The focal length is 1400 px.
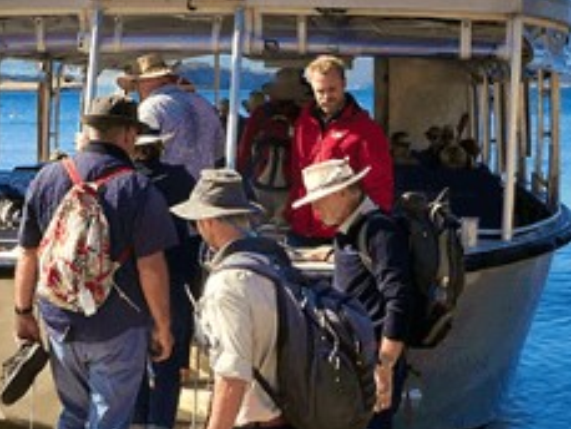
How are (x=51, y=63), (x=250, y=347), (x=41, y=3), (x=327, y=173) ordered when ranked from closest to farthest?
(x=250, y=347), (x=327, y=173), (x=41, y=3), (x=51, y=63)

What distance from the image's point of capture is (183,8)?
7.91m

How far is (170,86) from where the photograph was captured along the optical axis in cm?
693

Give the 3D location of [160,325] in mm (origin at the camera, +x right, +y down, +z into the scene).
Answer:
(-499, 443, 5567)

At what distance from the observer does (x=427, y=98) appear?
10.8m

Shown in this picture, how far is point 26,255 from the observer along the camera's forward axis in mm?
5704

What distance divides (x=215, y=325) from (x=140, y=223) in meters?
1.17

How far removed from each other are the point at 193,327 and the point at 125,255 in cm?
112

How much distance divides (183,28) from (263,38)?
0.84 metres

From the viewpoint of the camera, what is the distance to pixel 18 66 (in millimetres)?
13619

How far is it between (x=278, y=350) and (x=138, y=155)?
1953 millimetres

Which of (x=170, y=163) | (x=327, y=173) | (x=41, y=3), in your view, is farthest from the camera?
(x=41, y=3)

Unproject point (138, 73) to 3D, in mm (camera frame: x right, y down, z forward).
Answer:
(-759, -726, 7219)

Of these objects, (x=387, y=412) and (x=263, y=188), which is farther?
(x=263, y=188)

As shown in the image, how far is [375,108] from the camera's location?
35.1 feet

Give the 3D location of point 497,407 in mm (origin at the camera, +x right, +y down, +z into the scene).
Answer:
(1486, 1358, 9862)

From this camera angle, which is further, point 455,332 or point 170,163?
point 455,332

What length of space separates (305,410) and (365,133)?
8.63ft

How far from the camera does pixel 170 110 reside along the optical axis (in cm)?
676

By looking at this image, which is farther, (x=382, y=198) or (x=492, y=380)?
(x=492, y=380)

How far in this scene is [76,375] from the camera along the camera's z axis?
5.65 m

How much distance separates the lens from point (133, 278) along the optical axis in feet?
18.2

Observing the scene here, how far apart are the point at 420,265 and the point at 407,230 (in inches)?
5.7
